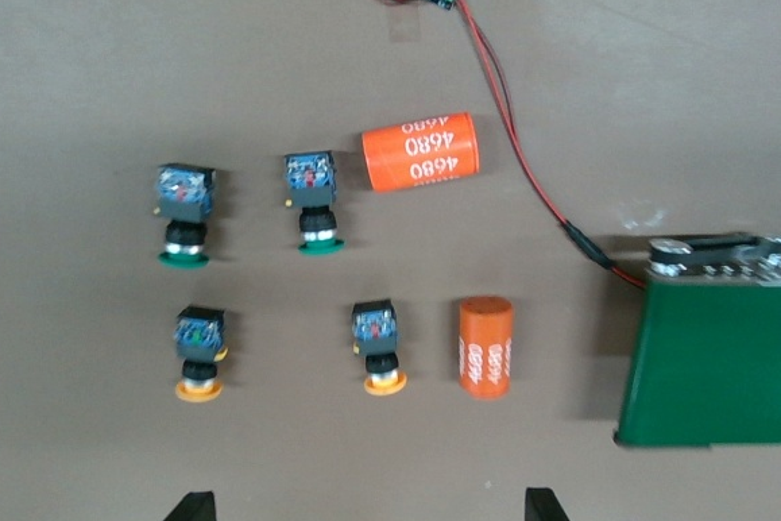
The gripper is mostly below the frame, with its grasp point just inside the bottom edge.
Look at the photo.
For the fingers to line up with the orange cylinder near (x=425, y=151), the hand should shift 23 mm right.
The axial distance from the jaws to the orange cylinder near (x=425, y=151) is 223 mm.
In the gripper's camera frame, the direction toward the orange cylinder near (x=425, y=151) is up.
